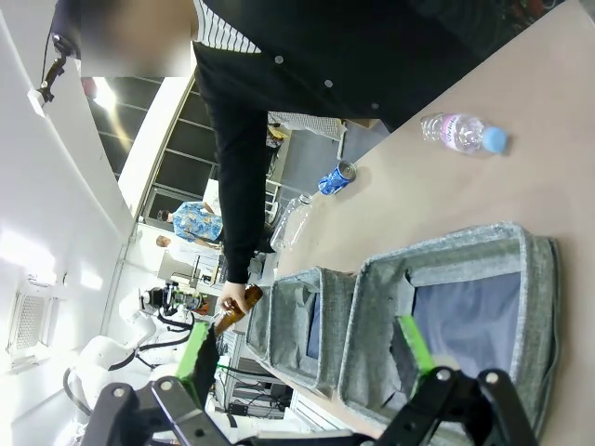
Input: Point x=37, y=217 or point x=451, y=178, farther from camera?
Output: point x=37, y=217
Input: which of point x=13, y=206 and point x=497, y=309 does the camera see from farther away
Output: point x=13, y=206
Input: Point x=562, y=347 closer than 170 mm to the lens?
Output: no
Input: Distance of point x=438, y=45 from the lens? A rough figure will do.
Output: ~478 mm
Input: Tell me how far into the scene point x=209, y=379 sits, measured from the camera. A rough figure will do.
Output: ~125 mm
